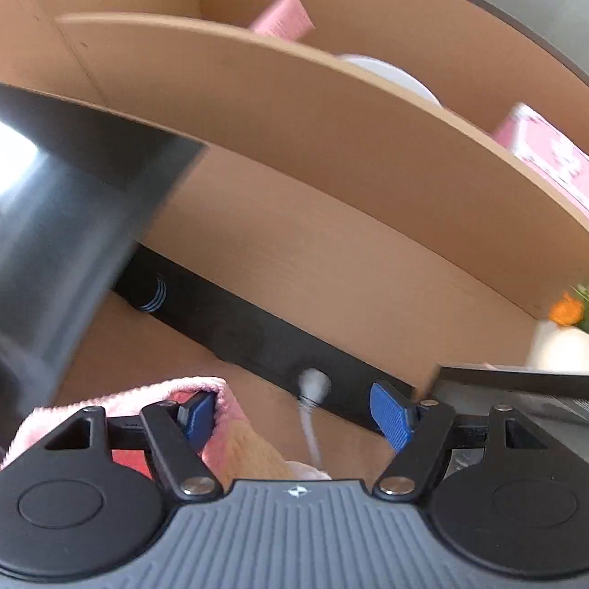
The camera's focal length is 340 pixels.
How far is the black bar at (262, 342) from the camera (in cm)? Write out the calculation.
True size ~ 7.6 cm
Endpoints: (248, 370), (276, 316)
Size in the image = sqrt((276 - 248)**2 + (370 - 316)**2) = 61 px
Distance = focal length * true size / size in the image = 340 * 7.6 / 61 = 42.4 cm
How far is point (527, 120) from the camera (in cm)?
31.6
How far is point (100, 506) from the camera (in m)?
0.044
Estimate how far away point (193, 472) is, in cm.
6.0
